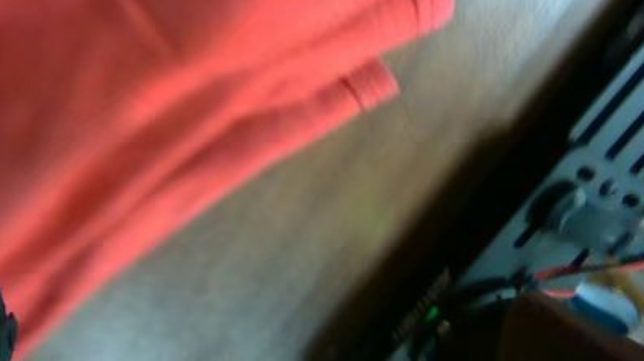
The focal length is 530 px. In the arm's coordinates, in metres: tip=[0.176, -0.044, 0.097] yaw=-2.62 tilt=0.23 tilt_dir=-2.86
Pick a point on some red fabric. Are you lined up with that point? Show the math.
Red fabric: pixel (69, 15)
Spot straight below the gripper: (193, 94)
Gap right in the image ≈ -0.037 m
Gap up in the image ≈ 0.027 m
Image right, in the arm's axes = (cos(yaw), sin(yaw)) = (cos(-2.62), sin(-2.62)) = (-0.867, -0.498)
Image up, in the arm's axes = (-sin(yaw), cos(yaw)) = (0.498, -0.867)
Move = gap right * image right + gap up * image up = -0.037 * (-0.867, -0.498) + 0.027 * (0.498, -0.867) = (0.046, -0.005) m
New position = tip + move = (0.176, -0.044) + (0.046, -0.005) = (0.222, -0.049) m
Distance to move = sqrt(0.046^2 + (-0.005)^2) = 0.046 m
Lined up (within 0.02 m)? 0.046 >= 0.02, so no
